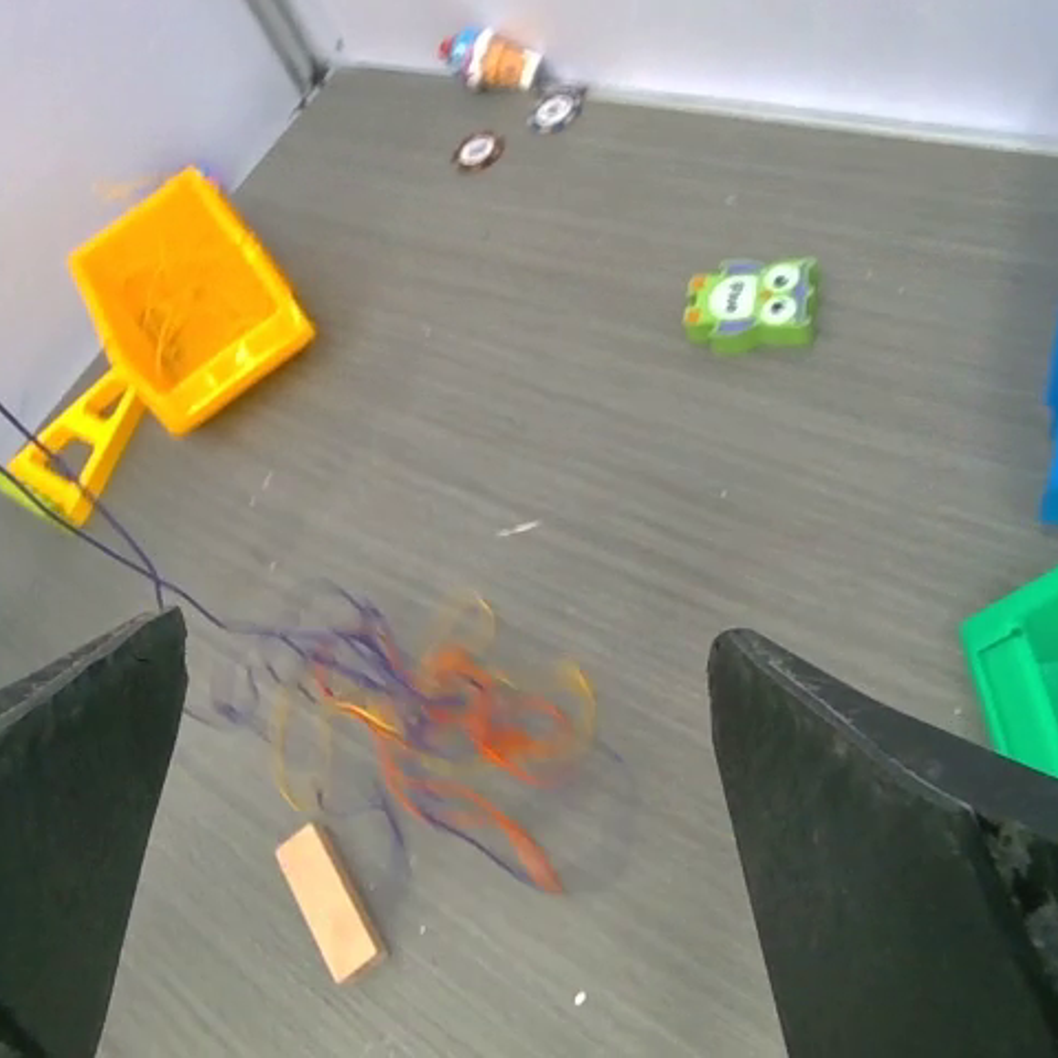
The small wooden block and the green owl toy: which of them is farther from the lens? Answer in a sentence.
Answer: It would be the green owl toy.
Looking at the picture, what's the actual width of the green owl toy in inches? Tell me briefly.
Answer: 2.8 inches wide.
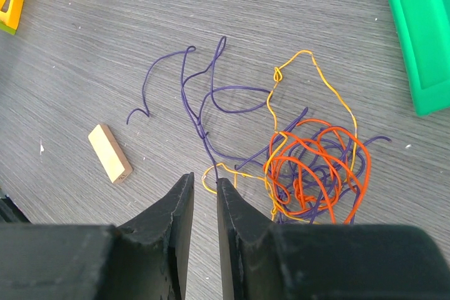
The small wooden block and the green plastic bin: which of them is farther from the lens? Answer in a sentence.
Answer: It would be the small wooden block.
Looking at the picture, what's the actual width of the small wooden block in inches? Tell me briefly.
Answer: 1.1 inches wide.
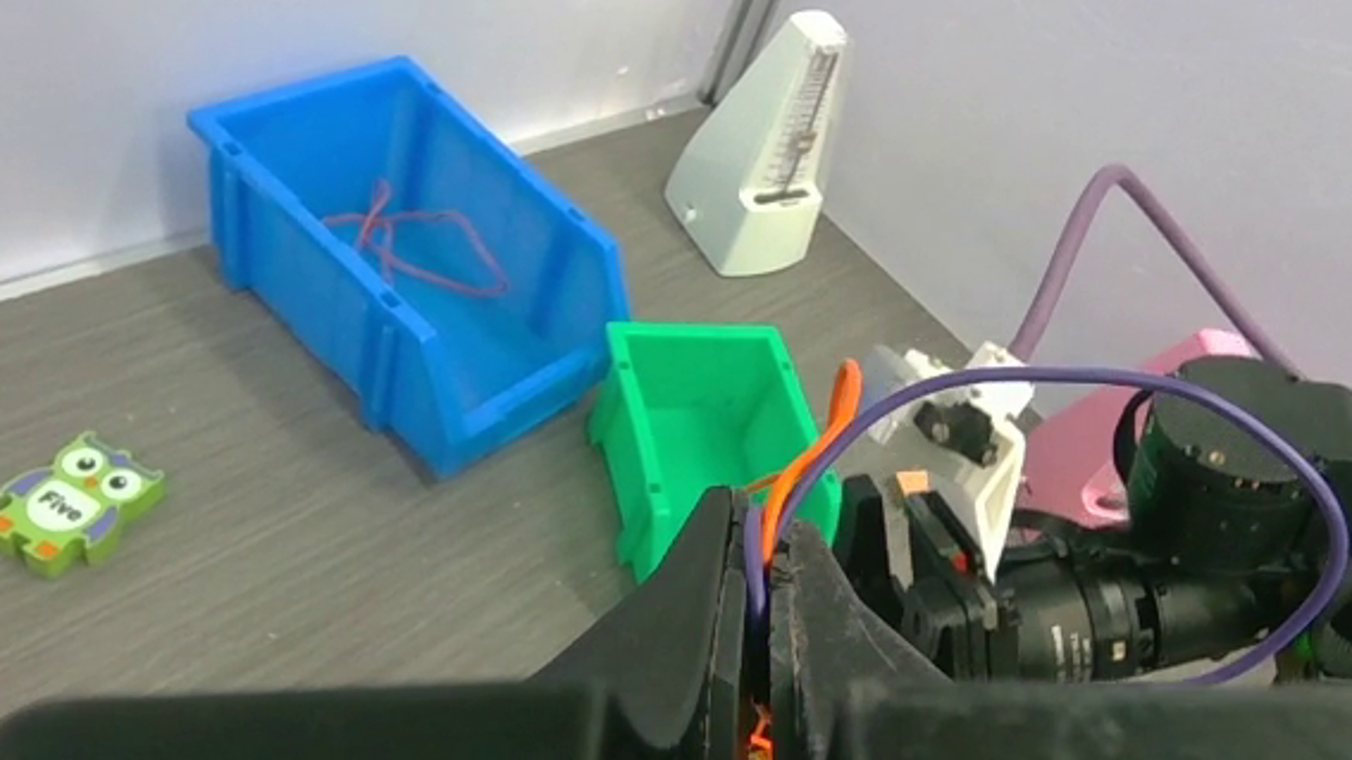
The green owl toy and the green plastic bin at (x=702, y=422): which of them is farther from the lens? Answer in a sentence.
Answer: It would be the green plastic bin.
Looking at the picture, what's the actual width of the blue bin at (x=428, y=380) in inches? Tell me briefly.
Answer: 6.8 inches wide.
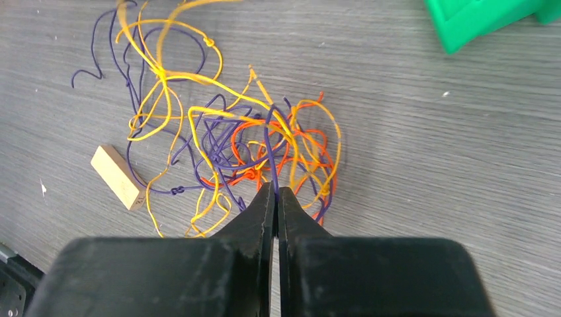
The green plastic bin and the knot at (x=176, y=191): which of them is farther from the lens? Answer in a sentence.
Answer: It would be the knot.
